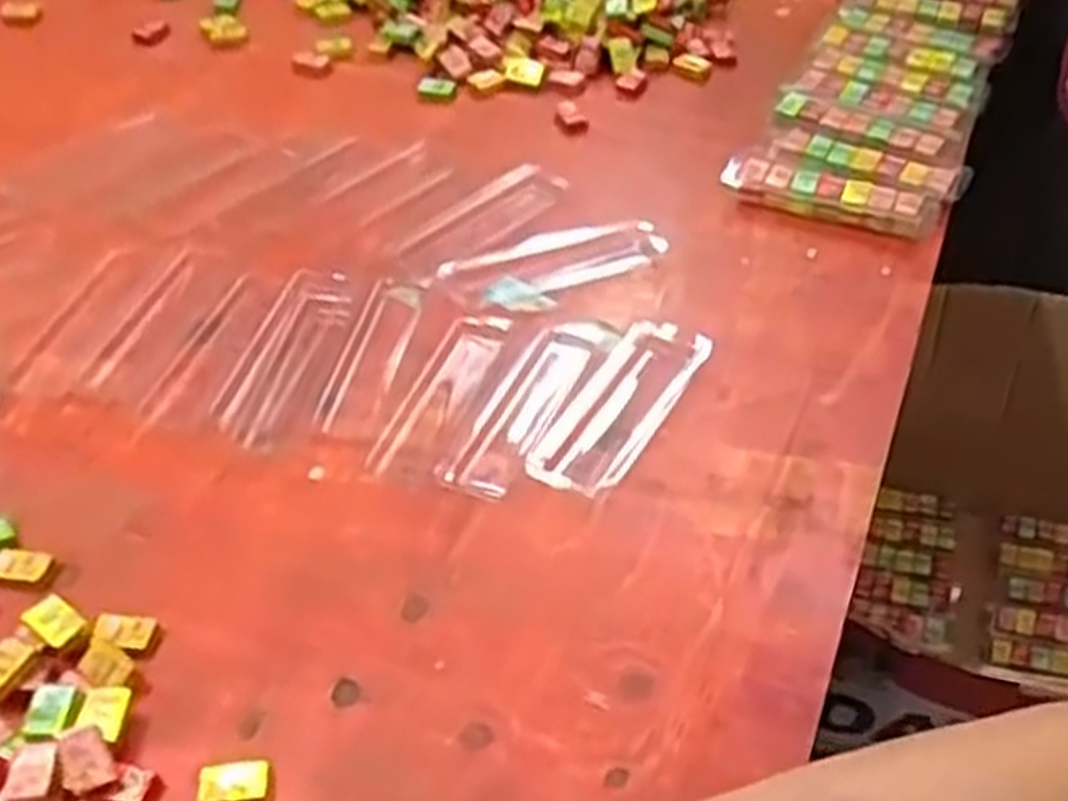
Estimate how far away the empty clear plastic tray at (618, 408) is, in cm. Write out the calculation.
Opposite edges: (676, 327), (554, 488)
Actual span ≈ 10.8 cm
Span in the image = √((676 − 554)² + (488 − 327)²) = 202 px
Focal length ≈ 1170 px
Depth = focal length × actual span ÷ span in the image = 1170 × 10.8 ÷ 202 = 62.6 cm
